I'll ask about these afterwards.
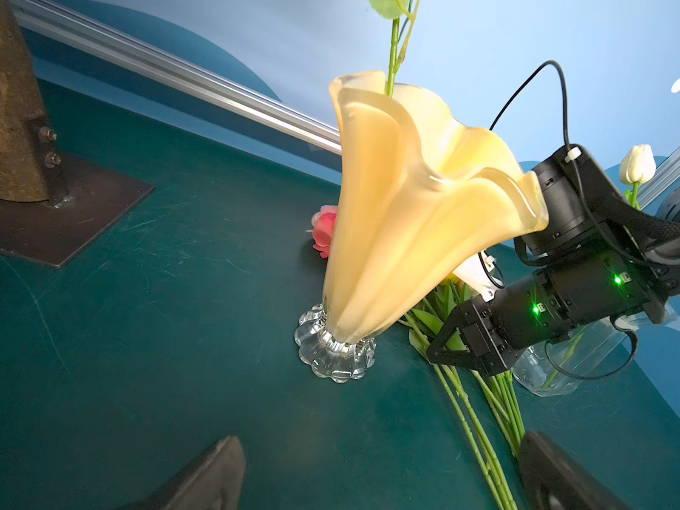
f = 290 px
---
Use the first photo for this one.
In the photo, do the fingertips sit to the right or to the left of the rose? right
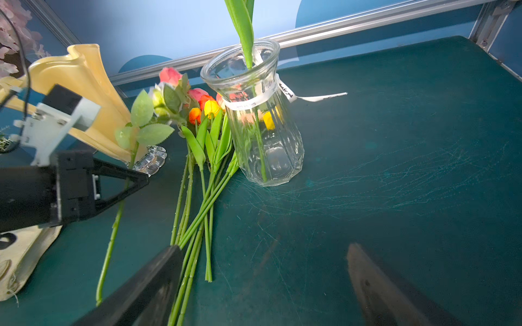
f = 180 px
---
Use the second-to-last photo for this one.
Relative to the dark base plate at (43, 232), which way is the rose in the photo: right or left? right
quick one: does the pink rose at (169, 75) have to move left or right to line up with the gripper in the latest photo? right
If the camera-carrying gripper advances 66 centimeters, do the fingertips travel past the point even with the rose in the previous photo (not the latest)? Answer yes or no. yes
